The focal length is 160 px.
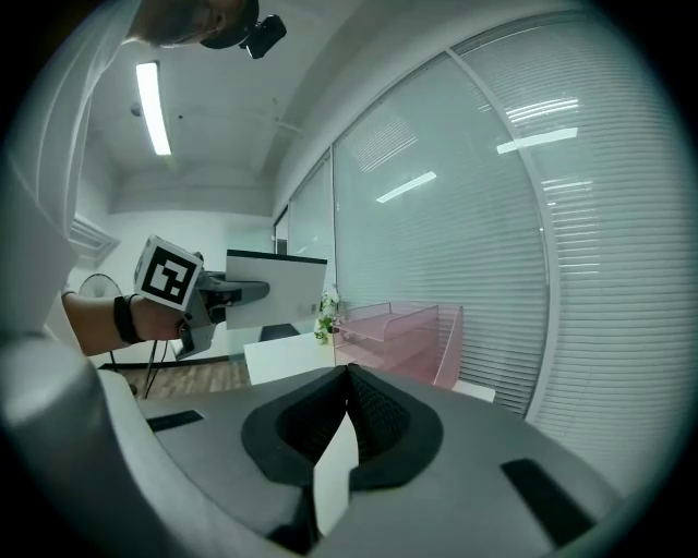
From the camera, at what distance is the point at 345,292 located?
1.085 meters

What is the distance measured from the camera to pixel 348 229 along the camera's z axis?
3.484 ft

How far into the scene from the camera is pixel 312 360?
30.88 inches

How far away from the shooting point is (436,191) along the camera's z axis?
59.5cm

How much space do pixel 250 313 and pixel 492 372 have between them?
74.6cm

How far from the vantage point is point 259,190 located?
9.257 ft

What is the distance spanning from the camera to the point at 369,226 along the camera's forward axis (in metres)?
0.910

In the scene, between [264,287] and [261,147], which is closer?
[264,287]

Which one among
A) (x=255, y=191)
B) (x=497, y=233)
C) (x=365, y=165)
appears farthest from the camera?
(x=255, y=191)

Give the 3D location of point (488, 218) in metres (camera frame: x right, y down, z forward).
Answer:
(0.481, -0.211, 0.451)

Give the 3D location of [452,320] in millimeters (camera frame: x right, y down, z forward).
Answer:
(367, 149, 524)

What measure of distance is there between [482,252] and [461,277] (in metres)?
0.116

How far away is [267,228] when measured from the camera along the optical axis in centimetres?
287.2

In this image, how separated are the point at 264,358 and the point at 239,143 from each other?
3.384 metres

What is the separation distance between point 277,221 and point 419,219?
2.841 meters

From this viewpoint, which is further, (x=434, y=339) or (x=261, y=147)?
(x=261, y=147)

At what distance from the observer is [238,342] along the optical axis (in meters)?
2.457

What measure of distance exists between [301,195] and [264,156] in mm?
1794

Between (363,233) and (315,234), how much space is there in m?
0.651

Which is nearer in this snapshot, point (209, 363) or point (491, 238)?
point (491, 238)

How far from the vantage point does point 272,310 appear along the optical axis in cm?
28.8

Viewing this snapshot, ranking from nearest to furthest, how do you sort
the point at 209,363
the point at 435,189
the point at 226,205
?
the point at 435,189 → the point at 209,363 → the point at 226,205

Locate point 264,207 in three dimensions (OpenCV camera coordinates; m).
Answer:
(-1.657, -1.405, 2.860)
